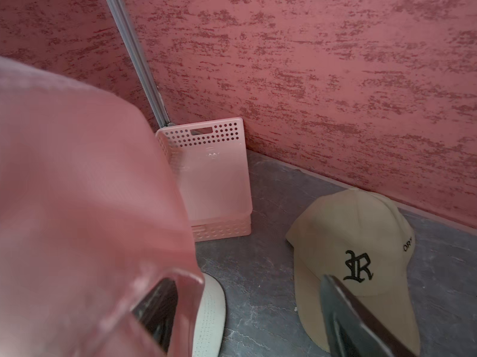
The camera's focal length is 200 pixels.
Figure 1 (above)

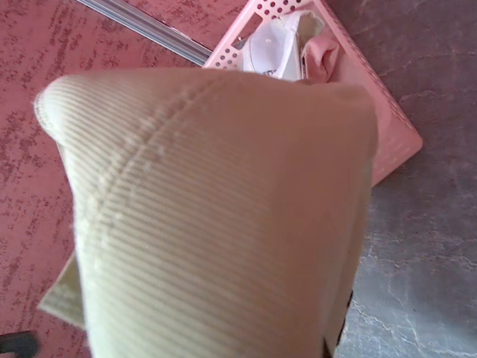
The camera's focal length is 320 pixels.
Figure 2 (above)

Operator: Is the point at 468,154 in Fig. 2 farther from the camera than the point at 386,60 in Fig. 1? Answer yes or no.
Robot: No.
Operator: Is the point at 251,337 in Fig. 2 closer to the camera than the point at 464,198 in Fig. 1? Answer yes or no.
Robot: Yes.
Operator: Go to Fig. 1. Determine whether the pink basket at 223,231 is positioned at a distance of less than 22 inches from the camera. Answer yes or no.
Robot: Yes.
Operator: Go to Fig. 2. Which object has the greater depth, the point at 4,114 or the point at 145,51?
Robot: The point at 145,51.
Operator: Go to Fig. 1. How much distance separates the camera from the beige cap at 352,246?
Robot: About 11.5 inches.
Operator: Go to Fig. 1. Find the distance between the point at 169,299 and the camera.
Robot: About 3.5 inches.
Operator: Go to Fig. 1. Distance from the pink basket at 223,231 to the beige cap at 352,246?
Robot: About 8.8 inches.
